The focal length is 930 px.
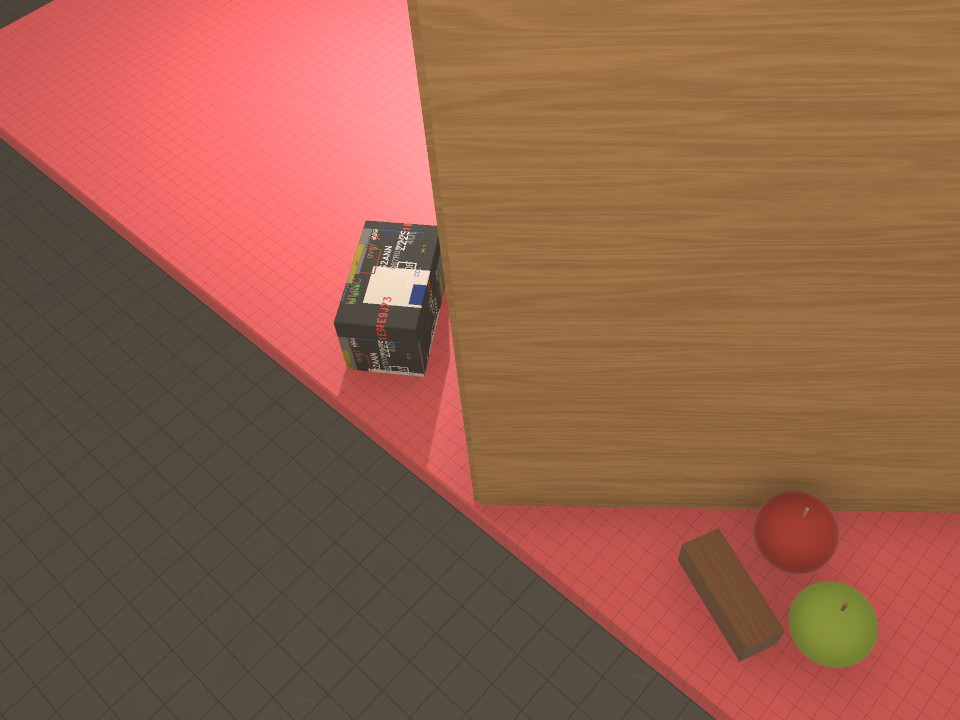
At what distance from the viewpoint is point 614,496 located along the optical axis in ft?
2.479

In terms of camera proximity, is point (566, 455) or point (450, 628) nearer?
point (566, 455)

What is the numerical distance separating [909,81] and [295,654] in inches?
50.25

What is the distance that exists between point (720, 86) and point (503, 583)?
1.177 meters

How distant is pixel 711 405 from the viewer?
0.641m

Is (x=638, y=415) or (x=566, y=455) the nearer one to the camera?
(x=638, y=415)

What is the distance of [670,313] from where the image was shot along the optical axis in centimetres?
56.2

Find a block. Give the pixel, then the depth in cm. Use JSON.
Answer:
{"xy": [730, 594], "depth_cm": 69.1}

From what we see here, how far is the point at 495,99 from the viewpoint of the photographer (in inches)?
17.28

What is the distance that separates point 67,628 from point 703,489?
117.6 cm

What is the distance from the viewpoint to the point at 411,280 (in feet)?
2.735

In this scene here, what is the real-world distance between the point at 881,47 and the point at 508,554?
121.5cm

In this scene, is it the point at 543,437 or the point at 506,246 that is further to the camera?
the point at 543,437

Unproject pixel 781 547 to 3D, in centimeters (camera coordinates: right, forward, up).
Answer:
(22.4, 69.3, -13.9)

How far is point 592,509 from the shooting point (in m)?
0.770

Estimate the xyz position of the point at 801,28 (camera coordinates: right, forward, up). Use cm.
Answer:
(13.8, 40.1, 14.2)

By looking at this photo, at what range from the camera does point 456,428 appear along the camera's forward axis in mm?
824

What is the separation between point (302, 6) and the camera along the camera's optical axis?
1215mm
